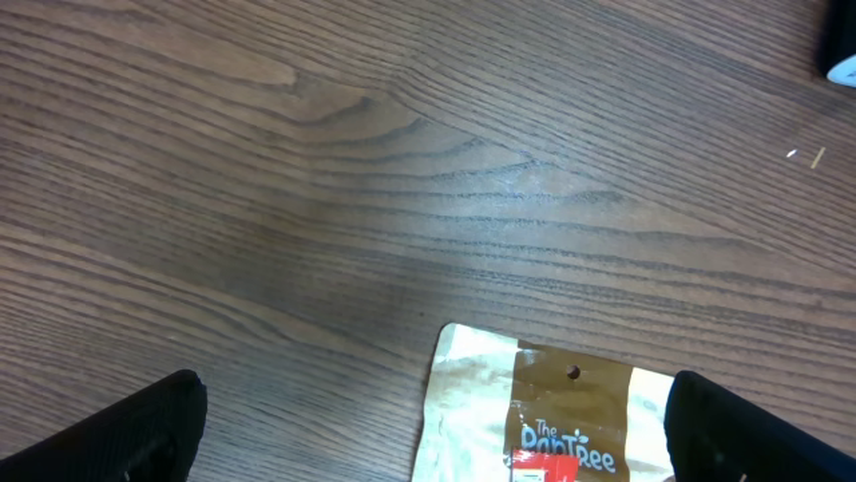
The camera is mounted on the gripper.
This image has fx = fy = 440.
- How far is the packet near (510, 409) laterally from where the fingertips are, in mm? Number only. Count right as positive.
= 46
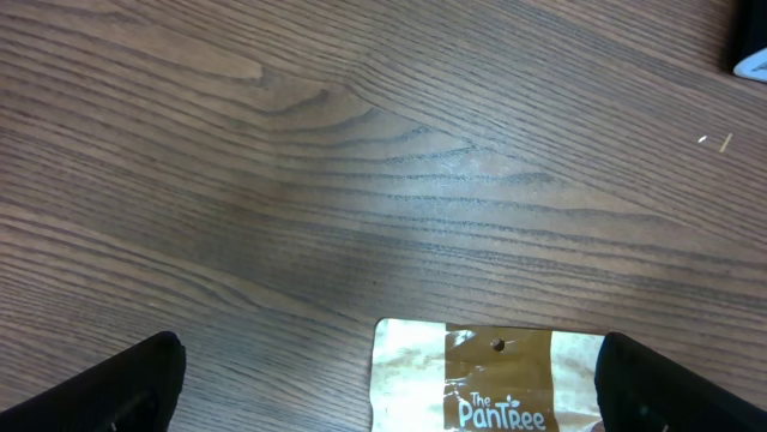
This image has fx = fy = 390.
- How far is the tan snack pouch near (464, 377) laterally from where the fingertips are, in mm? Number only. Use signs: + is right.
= 52
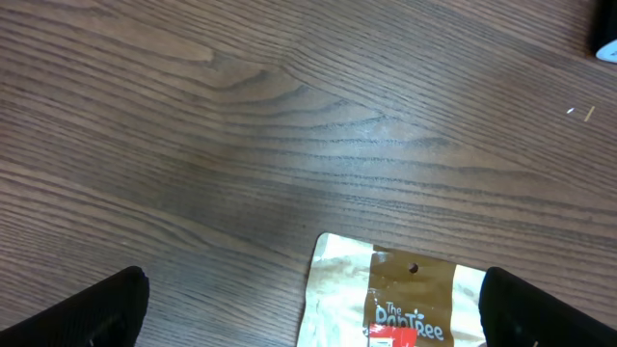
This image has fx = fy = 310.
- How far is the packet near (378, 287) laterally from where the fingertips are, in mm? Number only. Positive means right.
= 54
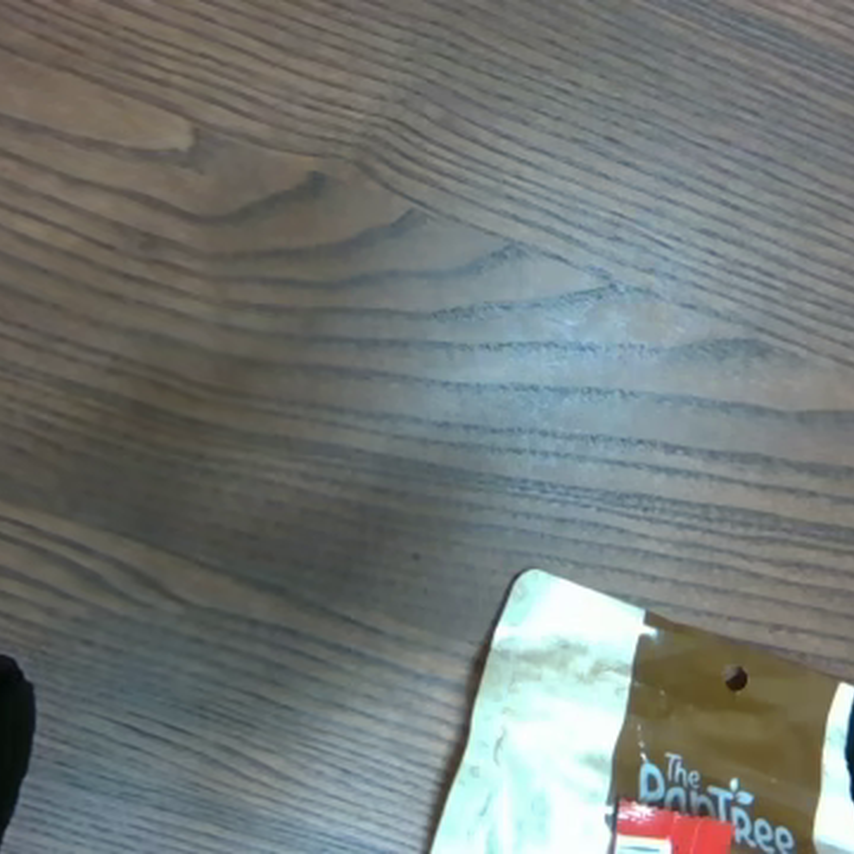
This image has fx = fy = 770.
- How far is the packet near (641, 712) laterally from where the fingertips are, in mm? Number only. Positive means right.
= 65
